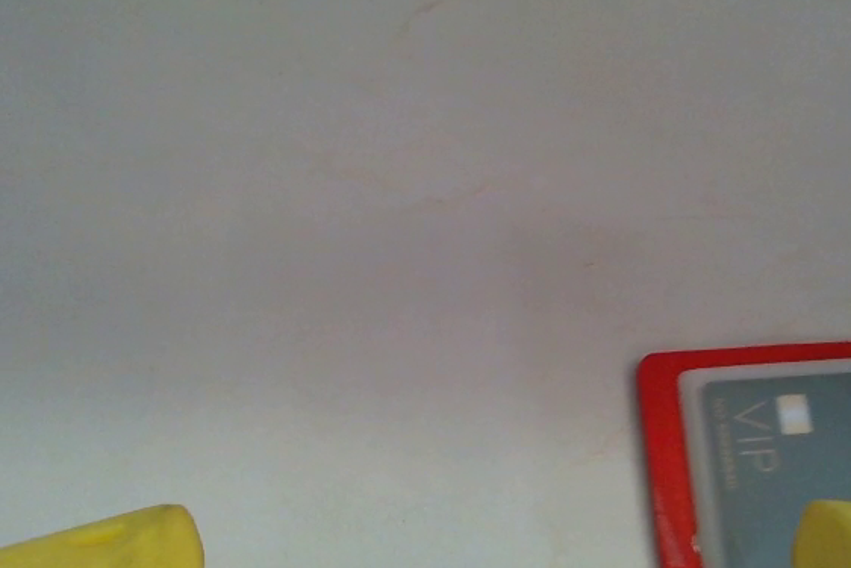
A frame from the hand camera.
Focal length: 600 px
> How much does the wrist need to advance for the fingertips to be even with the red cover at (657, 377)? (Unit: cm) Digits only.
8.5
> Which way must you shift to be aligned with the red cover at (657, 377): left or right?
right
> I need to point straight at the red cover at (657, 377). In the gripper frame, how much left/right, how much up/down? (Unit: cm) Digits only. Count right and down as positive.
5.0, 2.4
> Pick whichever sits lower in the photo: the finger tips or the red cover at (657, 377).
the finger tips
